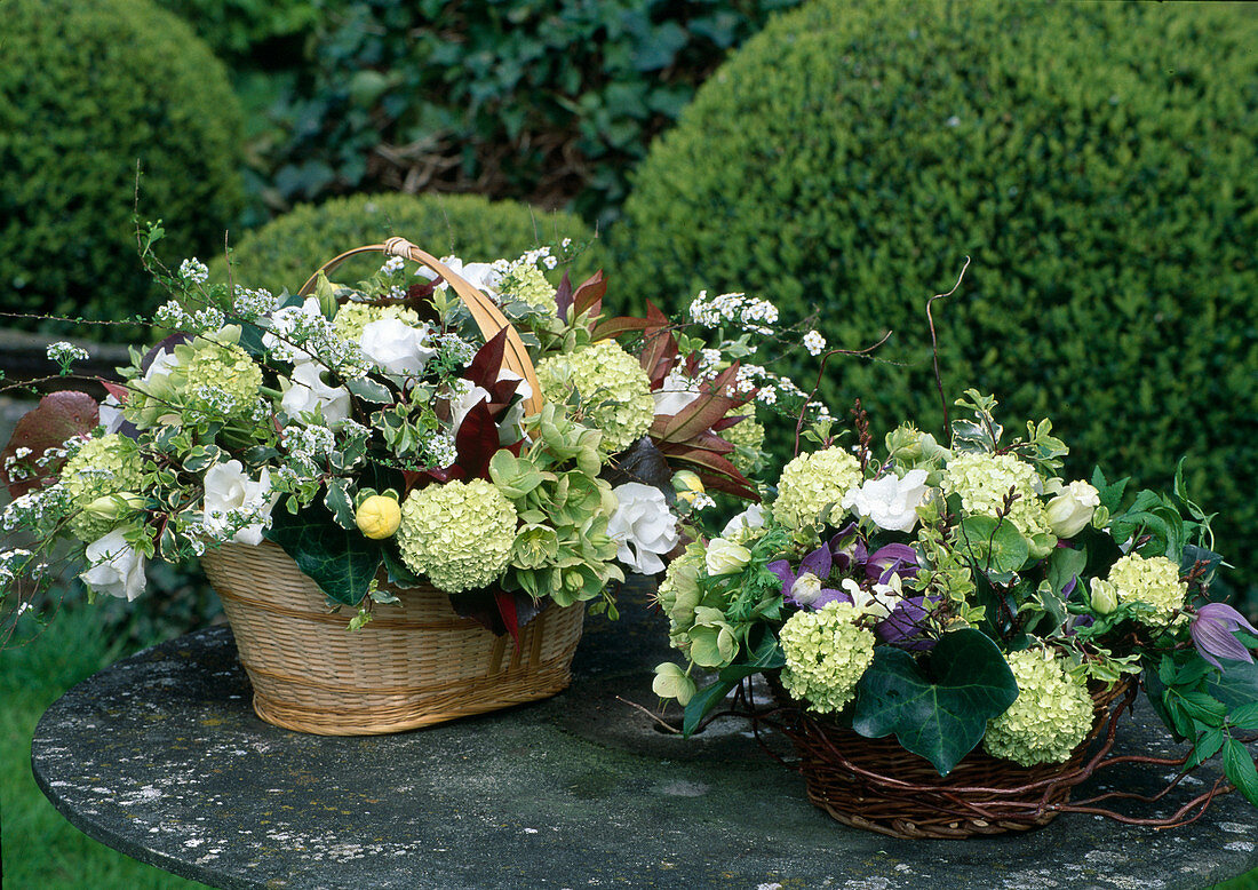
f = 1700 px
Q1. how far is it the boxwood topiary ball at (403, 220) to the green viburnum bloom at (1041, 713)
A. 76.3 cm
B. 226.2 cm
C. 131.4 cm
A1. C

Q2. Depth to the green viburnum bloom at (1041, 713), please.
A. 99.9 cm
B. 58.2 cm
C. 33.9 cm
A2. A

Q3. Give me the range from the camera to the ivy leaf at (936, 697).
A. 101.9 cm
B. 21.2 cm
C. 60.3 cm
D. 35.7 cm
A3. A

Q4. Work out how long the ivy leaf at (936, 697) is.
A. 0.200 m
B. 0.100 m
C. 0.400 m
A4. B

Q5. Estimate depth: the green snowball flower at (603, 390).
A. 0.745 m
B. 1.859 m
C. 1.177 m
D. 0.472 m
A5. C

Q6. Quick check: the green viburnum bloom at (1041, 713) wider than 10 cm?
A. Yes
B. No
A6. B

